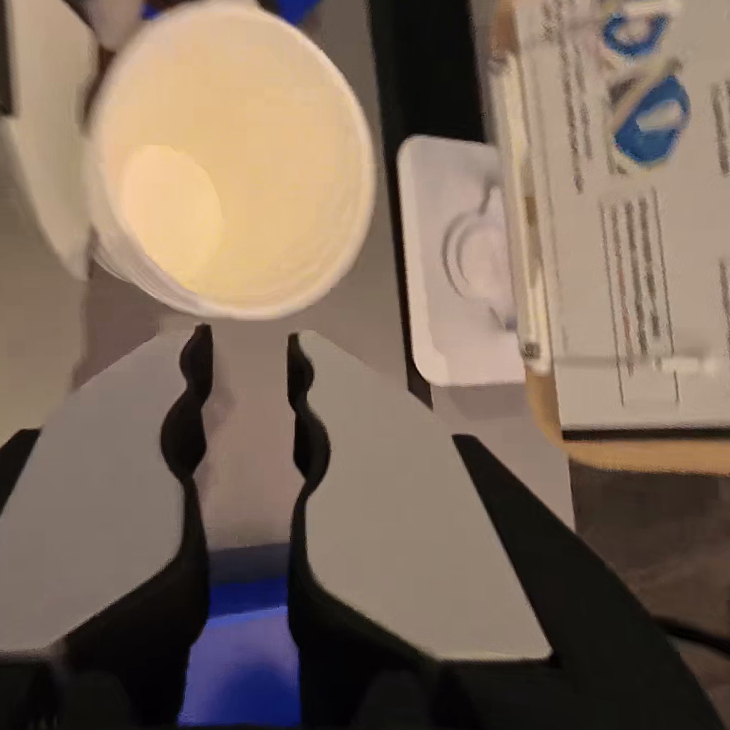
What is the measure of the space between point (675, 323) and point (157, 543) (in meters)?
0.364

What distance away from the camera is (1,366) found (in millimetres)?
342

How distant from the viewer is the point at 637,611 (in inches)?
2.93

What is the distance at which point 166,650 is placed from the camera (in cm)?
6.7

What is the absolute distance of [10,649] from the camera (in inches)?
2.12

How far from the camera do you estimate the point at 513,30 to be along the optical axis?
1.373 ft

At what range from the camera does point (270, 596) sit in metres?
0.362

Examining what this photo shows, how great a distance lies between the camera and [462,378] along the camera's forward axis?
0.548m

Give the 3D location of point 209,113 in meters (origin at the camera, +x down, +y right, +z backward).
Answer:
(-0.092, -0.059, -0.204)

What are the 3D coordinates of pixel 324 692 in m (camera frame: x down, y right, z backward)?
(0.243, -0.035, -0.416)

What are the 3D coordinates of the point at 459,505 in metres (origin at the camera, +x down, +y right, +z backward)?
(0.020, 0.012, -0.085)

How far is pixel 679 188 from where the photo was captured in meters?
0.369

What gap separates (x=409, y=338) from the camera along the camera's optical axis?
20.77 inches
